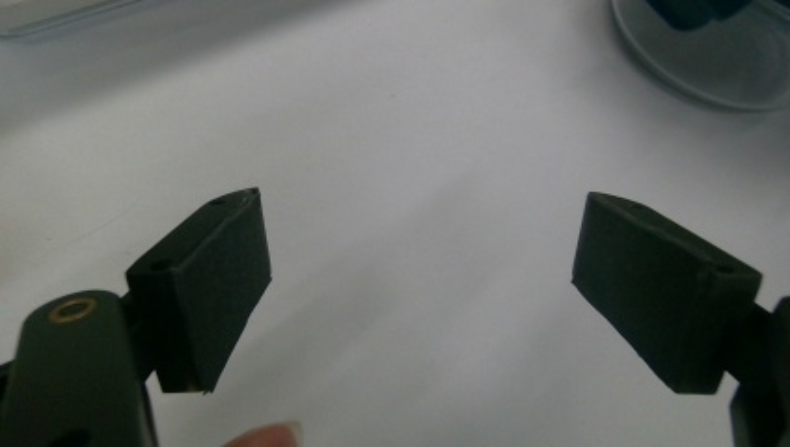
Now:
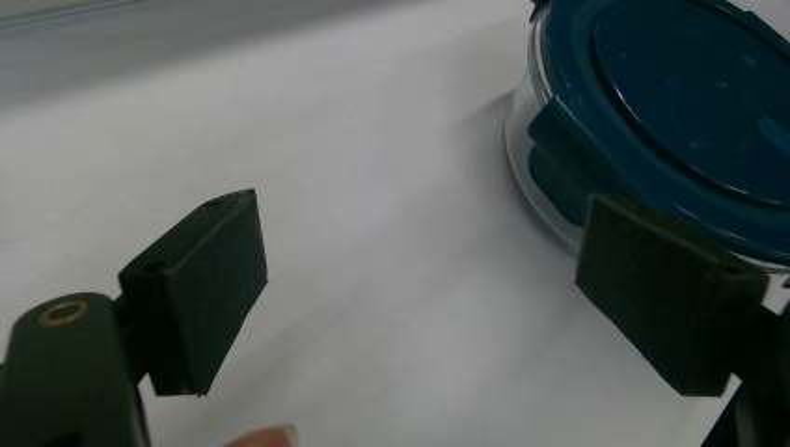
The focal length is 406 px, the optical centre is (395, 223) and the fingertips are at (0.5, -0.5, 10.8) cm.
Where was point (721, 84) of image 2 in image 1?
out of view
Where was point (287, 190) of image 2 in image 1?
[329, 179]
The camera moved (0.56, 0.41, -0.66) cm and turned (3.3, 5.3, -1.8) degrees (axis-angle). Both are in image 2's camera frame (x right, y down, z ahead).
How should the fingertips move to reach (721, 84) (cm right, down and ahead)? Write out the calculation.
Same point in image 1: out of view, so can't triangulate
Depth by eye: about 15.8 cm
Right of the camera: about 12.9 cm
Down from the camera: about -5.5 cm
Offset = (right, down, depth) - fingertips = (12.9, -5.5, 15.8) - (0.5, -0.5, 10.8) = (12.4, -5.0, 5.0) cm
Between the fingers? no
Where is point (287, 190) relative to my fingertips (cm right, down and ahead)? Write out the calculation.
Same point in image 1: (329, 179)
Lens distortion: small
Without the rotation = (329, 179) rotated by (-3.3, -5.3, 1.8) degrees = (291, 199)
Parallax in y = 199 - 190 = 9 px, too small to triangulate
Depth by eye: about 17.0 cm
Right of the camera = (x - centre x) * depth / focal length = (287 - 395) * 17.0 / 406 = -4.5 cm
Down from the camera = (y - centre y) * depth / focal length = (190 - 223) * 17.0 / 406 = -1.4 cm
Offset = (right, down, depth) - fingertips = (-4.5, -1.4, 17.0) - (0.5, -0.5, 10.8) = (-5.0, -0.9, 6.2) cm
Between the fingers? no
